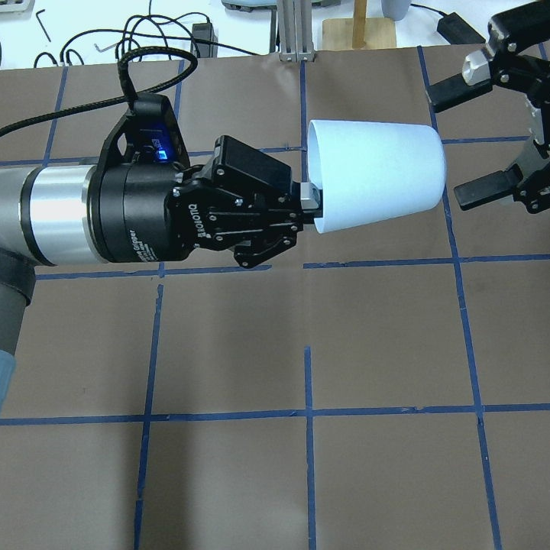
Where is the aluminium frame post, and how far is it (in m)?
(296, 17), 0.973 m
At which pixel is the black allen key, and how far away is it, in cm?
(40, 21), 128.1 cm
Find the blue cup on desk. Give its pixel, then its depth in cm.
(394, 10), 117.9 cm
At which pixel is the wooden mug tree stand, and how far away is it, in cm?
(360, 31), 114.6 cm
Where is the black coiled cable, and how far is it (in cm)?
(140, 26), 122.0 cm
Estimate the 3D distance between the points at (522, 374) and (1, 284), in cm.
70.4
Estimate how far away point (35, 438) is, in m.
0.80
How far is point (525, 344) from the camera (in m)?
0.81
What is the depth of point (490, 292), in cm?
84.7
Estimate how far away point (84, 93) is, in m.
1.06
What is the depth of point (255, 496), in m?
0.74
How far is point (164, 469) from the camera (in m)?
0.77
